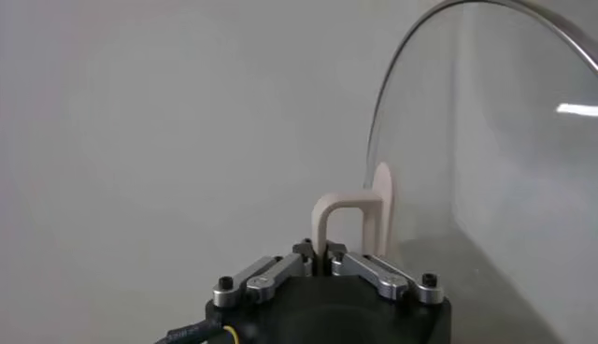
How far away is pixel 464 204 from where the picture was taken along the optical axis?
0.568 meters

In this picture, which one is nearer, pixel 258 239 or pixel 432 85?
pixel 432 85

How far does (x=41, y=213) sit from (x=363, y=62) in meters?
0.820

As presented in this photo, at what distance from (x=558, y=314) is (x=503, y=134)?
22.6 cm

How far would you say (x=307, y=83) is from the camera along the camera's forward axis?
591mm

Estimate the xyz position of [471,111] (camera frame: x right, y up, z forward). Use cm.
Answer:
(28.0, 10.4, 50.3)

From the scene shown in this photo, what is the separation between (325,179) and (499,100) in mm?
339

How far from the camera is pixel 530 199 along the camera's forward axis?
370 mm

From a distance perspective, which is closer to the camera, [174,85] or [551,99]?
[551,99]

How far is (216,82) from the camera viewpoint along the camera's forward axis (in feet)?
1.983

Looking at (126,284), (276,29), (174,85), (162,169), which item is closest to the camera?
(276,29)

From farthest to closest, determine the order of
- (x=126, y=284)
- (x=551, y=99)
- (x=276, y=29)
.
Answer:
(x=126, y=284) → (x=276, y=29) → (x=551, y=99)

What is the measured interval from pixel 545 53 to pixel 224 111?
51.1 centimetres

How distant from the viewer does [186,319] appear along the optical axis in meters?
0.796

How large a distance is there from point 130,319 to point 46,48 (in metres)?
0.675

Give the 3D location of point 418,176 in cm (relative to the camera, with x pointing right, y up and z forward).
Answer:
(24.2, -0.3, 63.8)

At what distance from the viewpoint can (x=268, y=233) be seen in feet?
2.296

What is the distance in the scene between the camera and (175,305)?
788 millimetres

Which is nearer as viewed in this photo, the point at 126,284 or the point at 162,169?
the point at 162,169

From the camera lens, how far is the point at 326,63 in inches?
22.71

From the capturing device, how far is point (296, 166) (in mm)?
645

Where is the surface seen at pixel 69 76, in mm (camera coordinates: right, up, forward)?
(-481, 204, 629)

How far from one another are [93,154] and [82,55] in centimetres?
20.6
